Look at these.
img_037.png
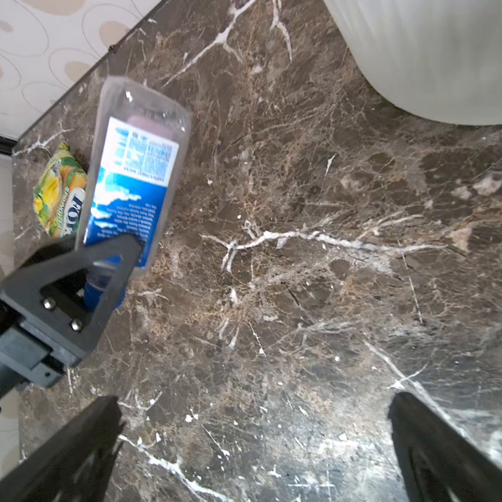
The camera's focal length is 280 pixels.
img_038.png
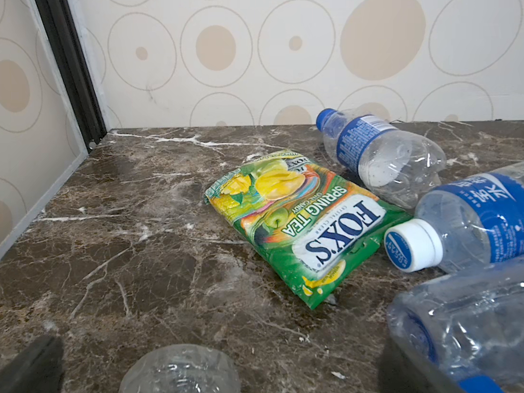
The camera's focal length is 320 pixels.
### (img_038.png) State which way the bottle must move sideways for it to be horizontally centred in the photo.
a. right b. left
b

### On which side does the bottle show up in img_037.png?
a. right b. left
b

